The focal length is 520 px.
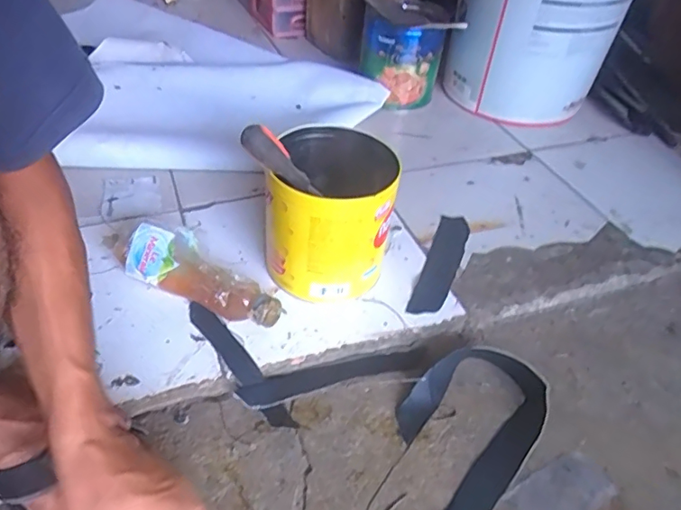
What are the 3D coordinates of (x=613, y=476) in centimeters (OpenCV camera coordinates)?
(25.6, 20.9, 51.5)

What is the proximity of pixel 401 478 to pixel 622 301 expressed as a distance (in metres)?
0.394

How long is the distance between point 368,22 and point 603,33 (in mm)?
381

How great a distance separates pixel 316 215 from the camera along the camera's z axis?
53.8 cm

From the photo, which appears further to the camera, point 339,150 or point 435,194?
point 435,194

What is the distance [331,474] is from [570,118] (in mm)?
802

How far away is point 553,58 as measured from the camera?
899 millimetres

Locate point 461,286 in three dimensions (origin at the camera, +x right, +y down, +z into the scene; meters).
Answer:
(0.148, 0.040, 0.663)

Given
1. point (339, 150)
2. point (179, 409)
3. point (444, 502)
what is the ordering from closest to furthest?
point (444, 502) → point (179, 409) → point (339, 150)

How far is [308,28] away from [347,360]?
33.65 inches

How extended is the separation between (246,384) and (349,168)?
0.272 meters

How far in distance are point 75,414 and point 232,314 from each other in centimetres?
23.5

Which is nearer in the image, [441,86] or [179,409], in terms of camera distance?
[179,409]

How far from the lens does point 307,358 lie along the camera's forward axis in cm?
57.8

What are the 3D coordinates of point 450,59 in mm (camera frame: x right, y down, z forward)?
(202, -364, 991)

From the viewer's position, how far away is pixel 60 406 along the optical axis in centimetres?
34.8

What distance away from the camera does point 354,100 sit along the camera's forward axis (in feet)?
3.075

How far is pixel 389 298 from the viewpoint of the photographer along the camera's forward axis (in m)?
0.645

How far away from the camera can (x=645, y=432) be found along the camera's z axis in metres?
0.559

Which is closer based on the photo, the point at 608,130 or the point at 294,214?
the point at 294,214

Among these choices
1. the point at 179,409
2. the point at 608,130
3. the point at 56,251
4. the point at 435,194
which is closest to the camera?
the point at 56,251

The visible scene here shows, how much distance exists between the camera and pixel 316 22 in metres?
1.141

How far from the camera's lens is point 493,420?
551mm
